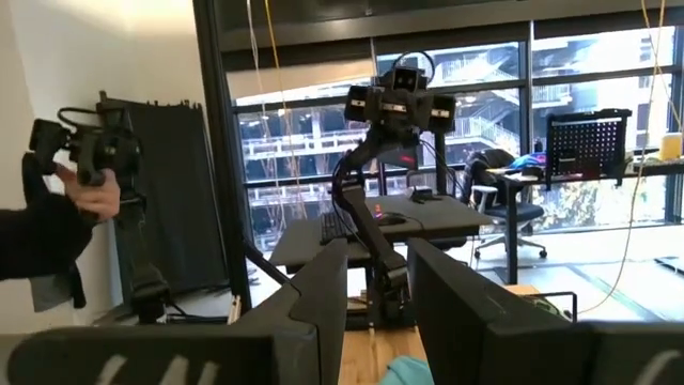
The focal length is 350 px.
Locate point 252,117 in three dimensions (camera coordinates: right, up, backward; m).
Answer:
(-1.153, 0.940, -4.200)

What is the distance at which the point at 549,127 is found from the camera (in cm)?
229.2

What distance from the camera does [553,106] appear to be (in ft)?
13.224

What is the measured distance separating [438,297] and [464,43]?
4.467 m

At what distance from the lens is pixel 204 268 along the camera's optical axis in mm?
3346

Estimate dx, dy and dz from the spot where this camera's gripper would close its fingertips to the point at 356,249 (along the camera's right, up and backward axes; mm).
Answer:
(20, -173, -1093)

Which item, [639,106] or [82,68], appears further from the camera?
[639,106]

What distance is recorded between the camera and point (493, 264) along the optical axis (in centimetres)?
342.4

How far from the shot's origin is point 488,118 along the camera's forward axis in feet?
13.280

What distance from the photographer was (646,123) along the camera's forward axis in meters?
4.020

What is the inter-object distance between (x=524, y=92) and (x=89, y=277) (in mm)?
4753

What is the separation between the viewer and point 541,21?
3.939 metres

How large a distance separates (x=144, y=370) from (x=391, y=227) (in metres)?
1.212

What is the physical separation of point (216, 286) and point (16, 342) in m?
1.488

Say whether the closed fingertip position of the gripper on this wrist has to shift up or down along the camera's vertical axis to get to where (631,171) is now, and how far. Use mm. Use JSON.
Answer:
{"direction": "up", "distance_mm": 181}

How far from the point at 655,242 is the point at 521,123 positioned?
1.859m

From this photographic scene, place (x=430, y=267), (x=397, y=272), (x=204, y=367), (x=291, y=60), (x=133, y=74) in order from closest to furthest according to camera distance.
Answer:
(x=204, y=367) → (x=430, y=267) → (x=397, y=272) → (x=133, y=74) → (x=291, y=60)

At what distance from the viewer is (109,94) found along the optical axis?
3.102m

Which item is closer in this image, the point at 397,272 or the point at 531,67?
the point at 397,272

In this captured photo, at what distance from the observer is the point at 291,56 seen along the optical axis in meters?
3.878

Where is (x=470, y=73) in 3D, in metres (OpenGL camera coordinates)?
(1.427, 1.406, -4.001)

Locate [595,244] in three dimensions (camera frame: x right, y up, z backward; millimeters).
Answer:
(2722, -547, -3764)

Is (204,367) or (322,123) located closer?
(204,367)

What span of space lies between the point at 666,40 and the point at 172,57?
5.326m

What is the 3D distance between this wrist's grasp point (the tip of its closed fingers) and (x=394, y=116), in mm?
513

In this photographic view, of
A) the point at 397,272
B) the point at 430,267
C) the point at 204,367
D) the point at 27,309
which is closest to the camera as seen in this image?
the point at 204,367

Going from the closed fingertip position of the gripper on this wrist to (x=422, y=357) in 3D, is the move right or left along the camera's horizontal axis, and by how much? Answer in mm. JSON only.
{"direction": "right", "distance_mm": 146}
